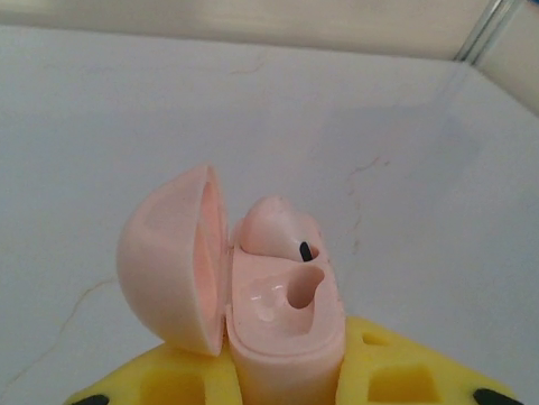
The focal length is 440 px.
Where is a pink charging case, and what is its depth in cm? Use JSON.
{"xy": [189, 279], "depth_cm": 6.4}
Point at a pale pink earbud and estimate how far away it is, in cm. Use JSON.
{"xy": [275, 231], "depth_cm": 8.9}
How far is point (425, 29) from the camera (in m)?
0.735
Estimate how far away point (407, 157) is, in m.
0.460
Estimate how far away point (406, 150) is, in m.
0.469
